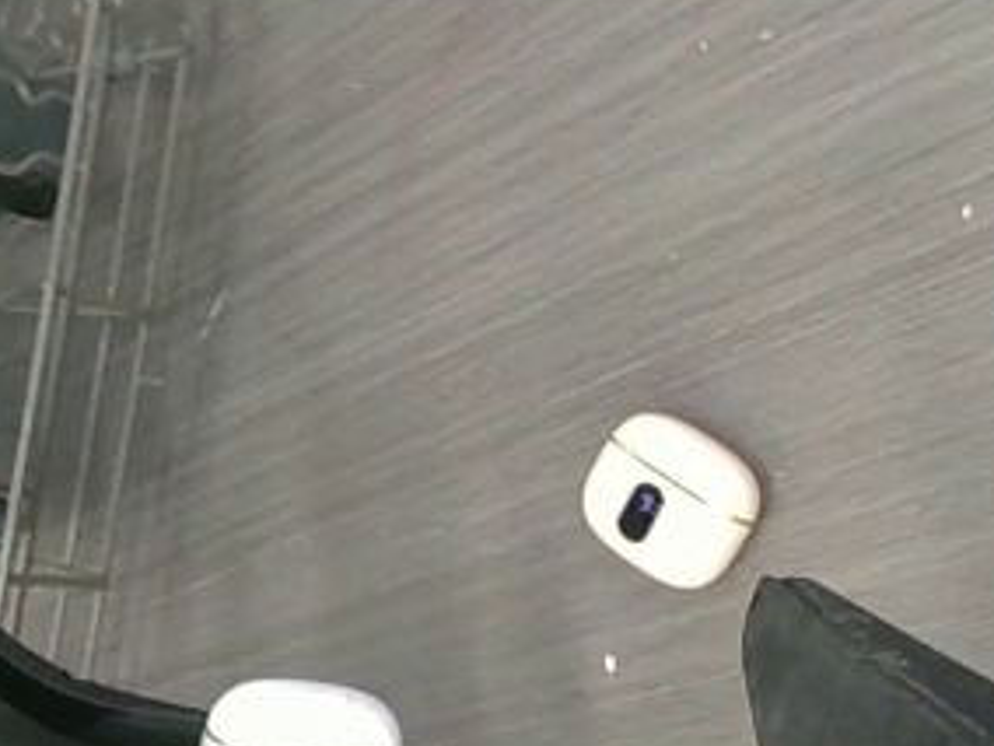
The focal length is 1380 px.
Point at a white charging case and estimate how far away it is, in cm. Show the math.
Location: (673, 499)
Edges: (598, 453), (741, 549)
Span in the image = √((741 − 598)² + (549 − 453)²) = 172 px
Actual span ≈ 5.2 cm
Depth = focal length × actual span / span in the image = 1380 × 5.2 / 172 = 41.7 cm
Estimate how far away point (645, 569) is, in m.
0.415
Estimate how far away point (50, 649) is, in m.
0.619
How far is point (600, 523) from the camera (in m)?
0.424
